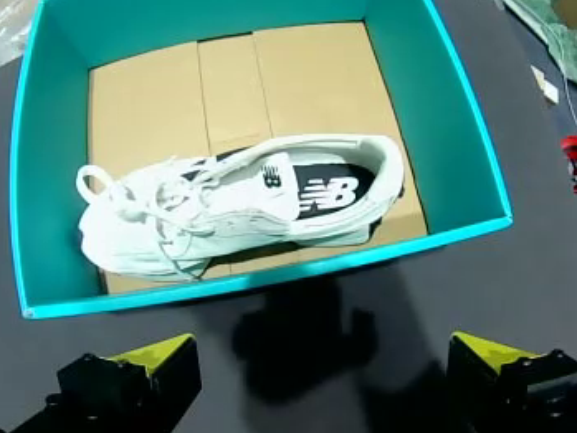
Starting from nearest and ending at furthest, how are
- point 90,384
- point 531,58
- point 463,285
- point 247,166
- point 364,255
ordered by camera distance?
point 90,384 → point 364,255 → point 247,166 → point 463,285 → point 531,58

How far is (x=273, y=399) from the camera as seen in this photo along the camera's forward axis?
0.323 m

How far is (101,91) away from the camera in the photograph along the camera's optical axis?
35.6 cm

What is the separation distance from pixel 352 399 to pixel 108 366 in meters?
0.316

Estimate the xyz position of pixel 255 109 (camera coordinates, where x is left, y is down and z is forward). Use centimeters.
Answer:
(3.7, -11.4, 36.5)

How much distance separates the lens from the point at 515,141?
0.393 metres

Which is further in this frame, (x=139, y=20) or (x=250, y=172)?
(x=139, y=20)

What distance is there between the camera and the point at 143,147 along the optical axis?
350mm

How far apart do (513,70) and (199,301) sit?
52.8 centimetres

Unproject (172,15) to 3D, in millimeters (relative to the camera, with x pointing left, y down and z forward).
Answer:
(129, -215, 320)

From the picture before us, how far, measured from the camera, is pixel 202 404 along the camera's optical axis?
1.042 feet

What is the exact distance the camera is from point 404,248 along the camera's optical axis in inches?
8.39

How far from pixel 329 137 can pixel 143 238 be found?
0.553ft

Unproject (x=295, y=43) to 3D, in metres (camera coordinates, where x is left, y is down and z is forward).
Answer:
(-0.005, -0.205, 0.381)

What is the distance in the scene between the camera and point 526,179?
38.5 cm

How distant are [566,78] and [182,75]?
1973 mm

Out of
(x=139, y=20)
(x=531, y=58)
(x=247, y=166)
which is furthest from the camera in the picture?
(x=531, y=58)

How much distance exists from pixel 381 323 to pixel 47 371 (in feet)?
1.274

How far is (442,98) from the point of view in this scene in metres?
0.274

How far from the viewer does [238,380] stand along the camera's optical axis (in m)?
0.325

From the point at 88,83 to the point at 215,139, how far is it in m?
0.186

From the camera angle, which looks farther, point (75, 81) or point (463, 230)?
point (75, 81)

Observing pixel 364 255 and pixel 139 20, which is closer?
pixel 364 255
